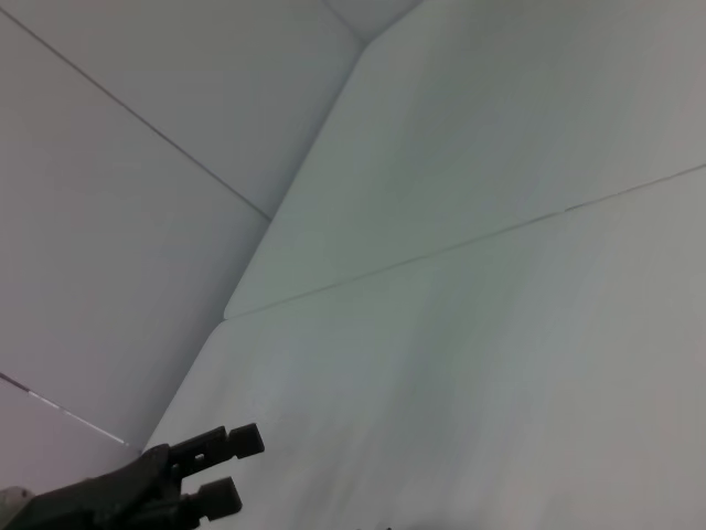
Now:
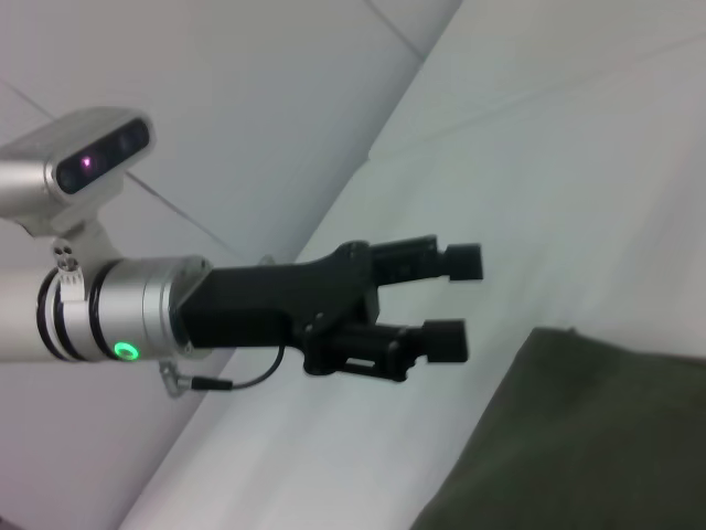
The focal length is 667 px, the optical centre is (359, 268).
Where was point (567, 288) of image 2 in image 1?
[393, 477]
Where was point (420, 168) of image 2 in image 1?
[271, 333]
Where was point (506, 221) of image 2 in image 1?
[344, 400]
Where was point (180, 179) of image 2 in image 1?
[28, 358]
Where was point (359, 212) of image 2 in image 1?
[216, 376]
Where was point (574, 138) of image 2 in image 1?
[394, 320]
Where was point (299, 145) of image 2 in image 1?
[154, 308]
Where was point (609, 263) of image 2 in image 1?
[424, 453]
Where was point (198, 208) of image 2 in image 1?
[48, 385]
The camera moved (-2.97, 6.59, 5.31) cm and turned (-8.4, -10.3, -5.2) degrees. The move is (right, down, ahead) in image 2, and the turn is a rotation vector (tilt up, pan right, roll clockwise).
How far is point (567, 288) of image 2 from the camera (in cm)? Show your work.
Match in image 1: (393, 477)
Lens distortion: small
With the camera's turn undone = (393, 477) rotated by (8.4, 10.3, 5.2) degrees = (498, 385)
Parallax in y = 385 - 288 = 97 px
Pixels from centre = 385 - 268 = 117 px
Depth = (focal length × move down - pixels from centre × move ahead) / parallax = (667 × 6.59 - 117 × 5.31) / 97 = (4395.53 - 621.27) / 97 = 3774.26 / 97 = 38.9 cm
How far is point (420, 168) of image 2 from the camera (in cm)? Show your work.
Match in image 1: (271, 333)
Lens distortion: small
With the camera's turn undone = (271, 333) rotated by (8.4, 10.3, 5.2) degrees = (391, 232)
Parallax in y = 232 - 168 = 64 px
Pixels from centre = 232 - 268 = -36 px
Depth = (focal length × move down - pixels from centre × move ahead) / parallax = (667 × 6.59 - (-36) × 5.31) / 64 = (4395.53 - (-191.16)) / 64 = 4586.69 / 64 = 71.7 cm
